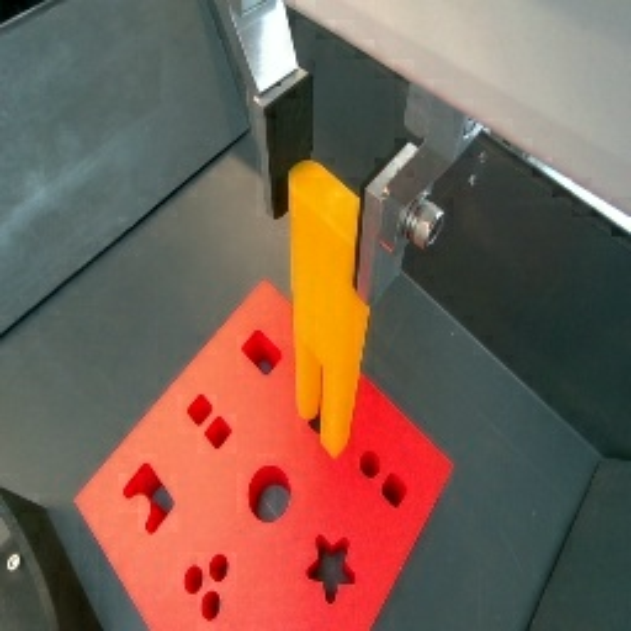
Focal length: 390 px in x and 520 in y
Q1. Determine whether pixel (548, 457) is located at a distance greater than 86 cm from the camera.
1. No 2. Yes
A1. 1

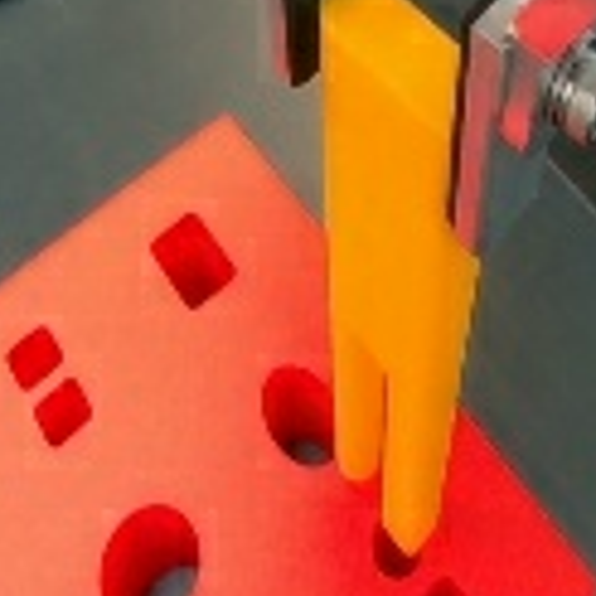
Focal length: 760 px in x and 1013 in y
Q2. Determine whether pixel (36, 520) is located at a distance greater than 70 cm from the camera.
1. No 2. Yes
A2. 1

